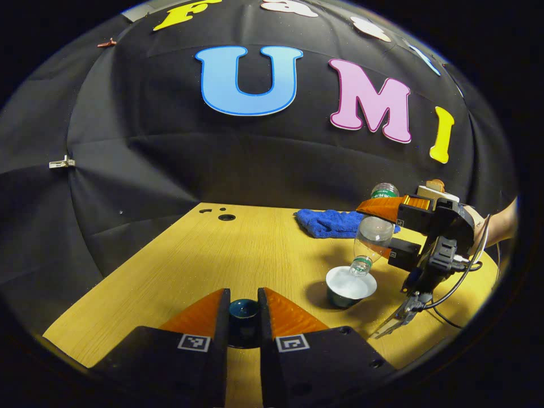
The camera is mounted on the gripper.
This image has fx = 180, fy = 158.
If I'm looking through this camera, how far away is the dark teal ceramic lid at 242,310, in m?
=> 0.104
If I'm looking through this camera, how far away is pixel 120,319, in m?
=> 0.118
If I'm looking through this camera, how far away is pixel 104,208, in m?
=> 0.429
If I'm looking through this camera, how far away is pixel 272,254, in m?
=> 0.373
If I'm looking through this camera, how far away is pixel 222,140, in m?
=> 0.517
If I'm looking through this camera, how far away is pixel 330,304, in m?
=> 0.224
